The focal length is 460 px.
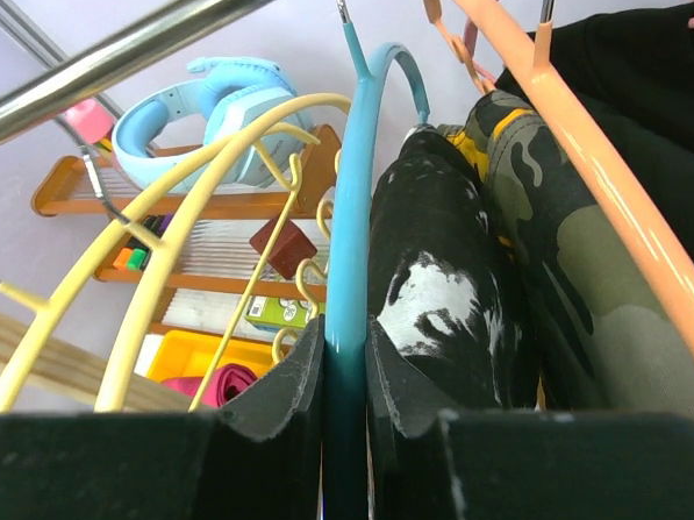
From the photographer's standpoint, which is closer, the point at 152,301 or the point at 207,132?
the point at 152,301

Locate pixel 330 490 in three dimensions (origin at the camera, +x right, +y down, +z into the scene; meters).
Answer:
(-0.004, 0.052, 0.101)

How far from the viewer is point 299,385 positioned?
0.298 feet

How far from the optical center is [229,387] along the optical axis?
582mm

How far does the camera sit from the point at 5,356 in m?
0.218

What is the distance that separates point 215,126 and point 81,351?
26.4cm

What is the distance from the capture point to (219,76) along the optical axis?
1.688 ft

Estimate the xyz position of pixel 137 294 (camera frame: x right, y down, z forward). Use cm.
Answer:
(-8.6, 1.4, 18.6)

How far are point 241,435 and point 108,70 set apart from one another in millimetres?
114

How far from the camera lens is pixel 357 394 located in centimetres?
11.2

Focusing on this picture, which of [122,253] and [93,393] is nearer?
[93,393]

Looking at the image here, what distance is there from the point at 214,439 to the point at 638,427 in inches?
1.29

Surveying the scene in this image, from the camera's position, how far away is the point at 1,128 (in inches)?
5.05

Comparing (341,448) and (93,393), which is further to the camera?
(93,393)

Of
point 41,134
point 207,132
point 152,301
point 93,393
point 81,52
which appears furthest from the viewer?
point 41,134

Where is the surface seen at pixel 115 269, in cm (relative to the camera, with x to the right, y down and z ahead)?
(-38.6, 1.6, 75.8)

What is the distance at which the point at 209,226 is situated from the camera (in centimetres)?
74.0

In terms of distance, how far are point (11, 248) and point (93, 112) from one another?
37.6 centimetres

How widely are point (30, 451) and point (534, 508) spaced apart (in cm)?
3.6

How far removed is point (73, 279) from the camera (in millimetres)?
218

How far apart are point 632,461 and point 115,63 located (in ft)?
0.441

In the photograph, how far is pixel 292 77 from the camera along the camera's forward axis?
2.096 feet

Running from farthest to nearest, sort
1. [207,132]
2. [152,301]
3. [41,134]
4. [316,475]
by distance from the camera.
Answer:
[41,134]
[207,132]
[152,301]
[316,475]
